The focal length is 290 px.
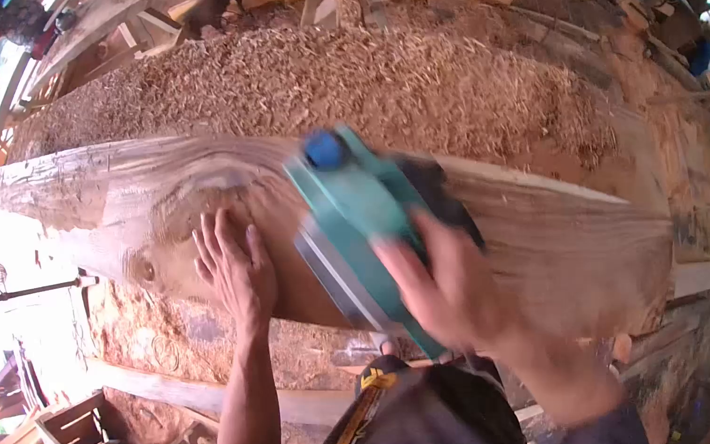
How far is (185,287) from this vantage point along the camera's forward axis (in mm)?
385

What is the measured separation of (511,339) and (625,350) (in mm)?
2090

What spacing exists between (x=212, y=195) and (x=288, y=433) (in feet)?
5.024

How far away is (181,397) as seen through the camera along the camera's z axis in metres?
1.261

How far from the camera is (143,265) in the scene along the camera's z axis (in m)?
0.393

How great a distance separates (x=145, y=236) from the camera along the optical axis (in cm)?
39.6

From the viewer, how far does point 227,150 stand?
0.399 metres

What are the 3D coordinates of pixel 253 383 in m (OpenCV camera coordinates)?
(-0.129, 0.196, 0.302)

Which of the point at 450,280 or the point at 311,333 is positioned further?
the point at 311,333

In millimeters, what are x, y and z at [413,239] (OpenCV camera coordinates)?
(43, 12, 210)

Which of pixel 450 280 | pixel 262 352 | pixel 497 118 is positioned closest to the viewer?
pixel 450 280

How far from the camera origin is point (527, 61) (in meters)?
0.437

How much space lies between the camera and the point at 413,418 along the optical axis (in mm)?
314

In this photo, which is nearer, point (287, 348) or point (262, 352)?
point (262, 352)

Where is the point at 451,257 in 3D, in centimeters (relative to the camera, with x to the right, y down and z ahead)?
(6.9, 2.5, 19.8)

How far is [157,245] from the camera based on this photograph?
0.390m

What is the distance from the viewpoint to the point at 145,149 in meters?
0.409

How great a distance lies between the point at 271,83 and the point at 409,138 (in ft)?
0.856

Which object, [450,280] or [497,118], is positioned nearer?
[450,280]

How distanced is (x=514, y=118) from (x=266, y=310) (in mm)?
499

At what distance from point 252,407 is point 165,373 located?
1.632m

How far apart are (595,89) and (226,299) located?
83.0 centimetres

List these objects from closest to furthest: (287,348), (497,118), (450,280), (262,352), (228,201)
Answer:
(450,280) → (262,352) → (228,201) → (497,118) → (287,348)
